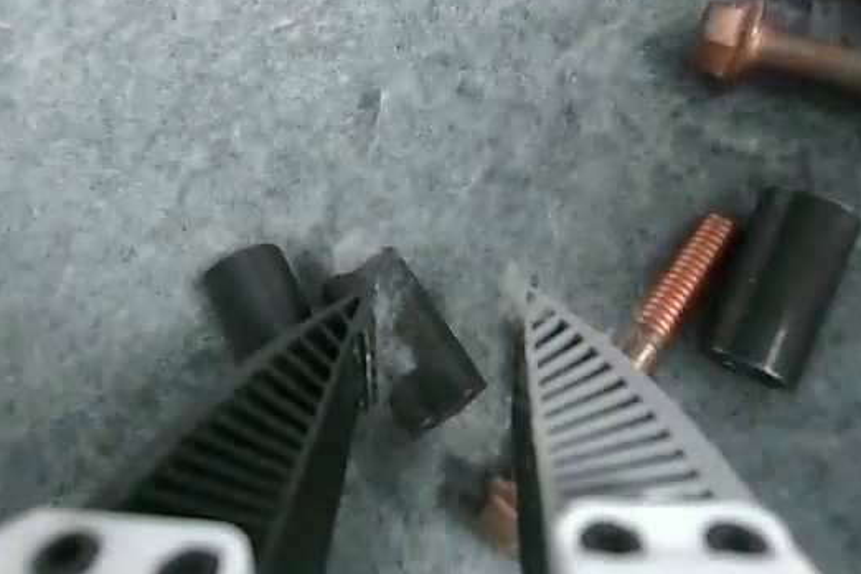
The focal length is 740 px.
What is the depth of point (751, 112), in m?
0.15
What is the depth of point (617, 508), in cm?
7.7
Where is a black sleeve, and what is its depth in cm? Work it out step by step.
Position in the image: (782, 284)
Endpoints: (746, 371), (816, 194)
Span in the image = sqrt((816 - 746)**2 + (371 - 194)**2) = 190 px
Actual span ~ 3.4 cm
Distance from the camera = focal length * actual span / span in the image = 740 * 3.4 / 190 = 13.2 cm
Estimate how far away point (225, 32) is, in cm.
18.0
